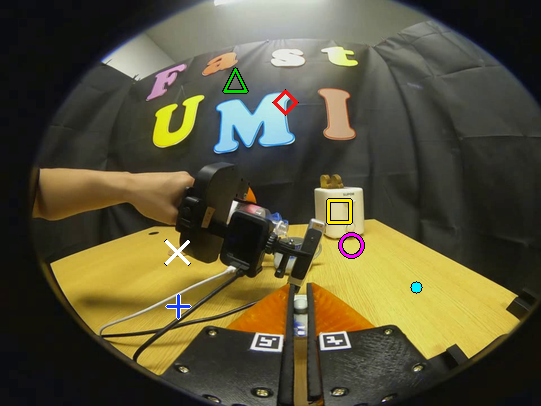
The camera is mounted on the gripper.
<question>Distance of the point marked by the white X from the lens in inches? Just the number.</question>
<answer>18</answer>
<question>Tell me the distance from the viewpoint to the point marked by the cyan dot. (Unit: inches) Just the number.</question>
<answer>7</answer>
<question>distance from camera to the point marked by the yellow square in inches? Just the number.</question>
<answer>19</answer>
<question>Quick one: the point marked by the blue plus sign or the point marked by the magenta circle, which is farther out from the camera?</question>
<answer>point marked by the magenta circle</answer>
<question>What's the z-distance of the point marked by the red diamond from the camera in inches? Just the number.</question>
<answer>27</answer>
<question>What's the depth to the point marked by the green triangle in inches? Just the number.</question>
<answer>28</answer>
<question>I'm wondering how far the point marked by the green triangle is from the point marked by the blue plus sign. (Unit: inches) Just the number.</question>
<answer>40</answer>
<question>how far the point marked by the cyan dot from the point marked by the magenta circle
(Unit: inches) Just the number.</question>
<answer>10</answer>
